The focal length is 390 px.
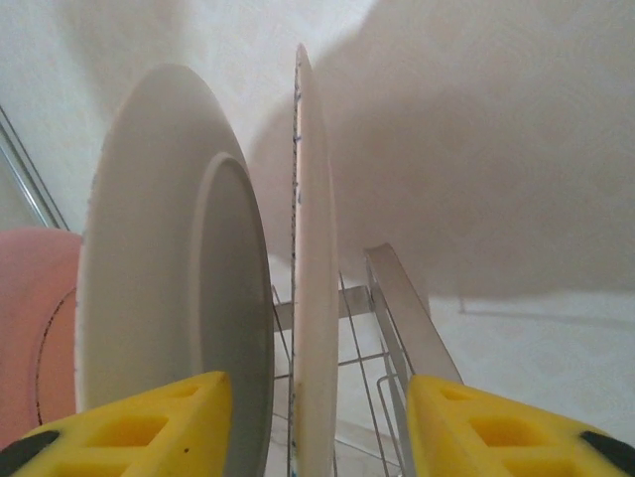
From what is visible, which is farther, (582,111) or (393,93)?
(393,93)

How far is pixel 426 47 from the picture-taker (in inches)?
10.24

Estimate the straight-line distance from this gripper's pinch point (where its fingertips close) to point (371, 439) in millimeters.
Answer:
536

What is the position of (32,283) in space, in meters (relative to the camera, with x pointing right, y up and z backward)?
(-0.141, -0.021, -0.191)

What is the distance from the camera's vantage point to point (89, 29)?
430 millimetres

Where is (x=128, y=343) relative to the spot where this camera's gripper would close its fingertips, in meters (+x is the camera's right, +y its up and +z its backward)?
(-0.048, 0.010, -0.005)

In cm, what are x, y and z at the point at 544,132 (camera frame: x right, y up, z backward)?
(14.6, 7.0, -25.0)

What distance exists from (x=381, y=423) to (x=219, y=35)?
498 mm

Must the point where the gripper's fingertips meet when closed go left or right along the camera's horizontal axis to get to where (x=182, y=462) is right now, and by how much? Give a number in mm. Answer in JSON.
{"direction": "left", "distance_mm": 23}

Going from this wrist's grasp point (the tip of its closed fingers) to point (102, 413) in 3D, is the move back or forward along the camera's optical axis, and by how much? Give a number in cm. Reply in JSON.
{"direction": "back", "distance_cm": 2.3}

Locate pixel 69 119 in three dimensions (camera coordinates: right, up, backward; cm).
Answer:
(-36.2, 17.9, -56.7)

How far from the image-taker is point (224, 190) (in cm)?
17.8

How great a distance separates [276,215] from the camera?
42.0cm

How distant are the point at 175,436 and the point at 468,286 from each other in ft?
1.046

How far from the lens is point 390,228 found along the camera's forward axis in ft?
1.155

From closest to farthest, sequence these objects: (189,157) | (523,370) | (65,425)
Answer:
(65,425) < (189,157) < (523,370)

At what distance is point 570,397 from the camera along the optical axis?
34.4 centimetres

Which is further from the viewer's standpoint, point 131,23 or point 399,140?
point 131,23

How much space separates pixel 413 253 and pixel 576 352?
0.154 m

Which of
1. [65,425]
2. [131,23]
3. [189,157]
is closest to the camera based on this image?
[65,425]

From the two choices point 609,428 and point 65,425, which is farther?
point 609,428

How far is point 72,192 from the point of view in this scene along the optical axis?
0.701 m

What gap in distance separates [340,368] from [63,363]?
370 millimetres

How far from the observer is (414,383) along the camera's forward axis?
0.086 metres

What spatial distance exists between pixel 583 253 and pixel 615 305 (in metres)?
0.048

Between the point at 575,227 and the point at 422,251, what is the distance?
11.8cm

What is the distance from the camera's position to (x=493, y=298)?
333 mm
